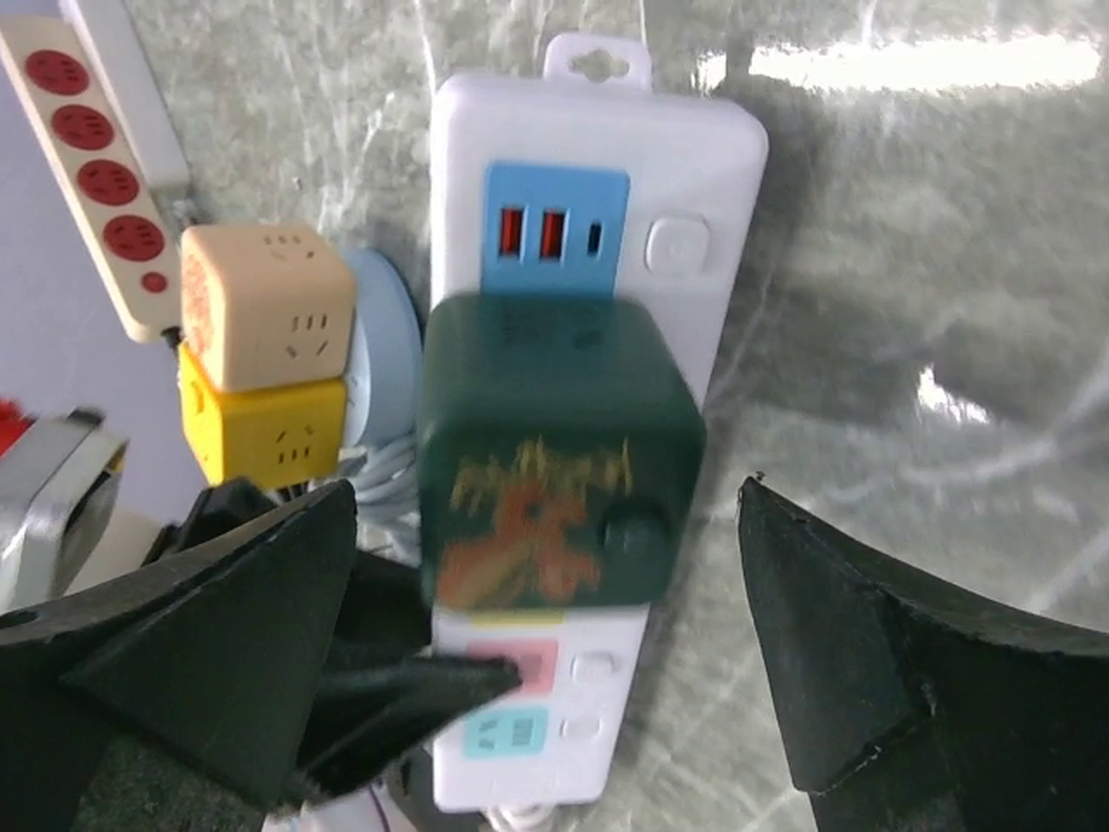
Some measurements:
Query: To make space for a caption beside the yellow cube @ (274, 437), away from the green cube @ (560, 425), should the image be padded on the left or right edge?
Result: Left.
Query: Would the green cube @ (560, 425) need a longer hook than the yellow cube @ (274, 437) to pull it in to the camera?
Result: No.
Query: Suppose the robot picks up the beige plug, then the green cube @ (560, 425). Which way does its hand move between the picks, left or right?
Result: Right.
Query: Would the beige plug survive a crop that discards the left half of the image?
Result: No.
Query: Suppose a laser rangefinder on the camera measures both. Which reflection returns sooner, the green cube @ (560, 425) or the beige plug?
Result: The green cube.
